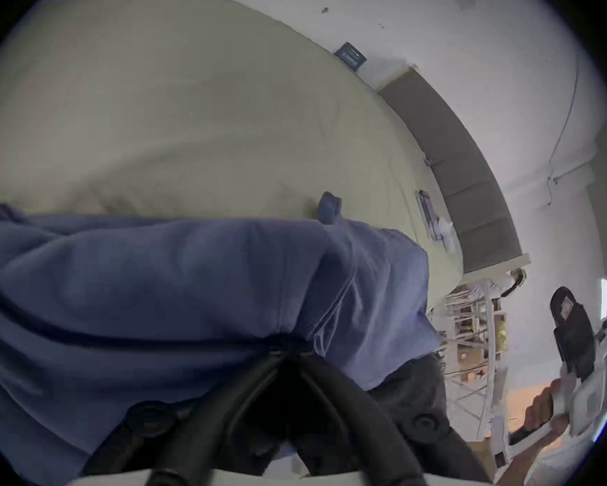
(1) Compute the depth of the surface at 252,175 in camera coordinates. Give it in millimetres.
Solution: 134 mm.
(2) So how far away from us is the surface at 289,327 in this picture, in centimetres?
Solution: 10.3 cm.
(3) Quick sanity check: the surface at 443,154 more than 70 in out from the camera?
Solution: No.
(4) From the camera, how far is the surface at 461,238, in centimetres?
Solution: 65.6 cm.
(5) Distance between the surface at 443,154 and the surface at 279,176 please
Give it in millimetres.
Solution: 913 mm.
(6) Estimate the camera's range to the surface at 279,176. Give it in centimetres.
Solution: 15.1 cm.
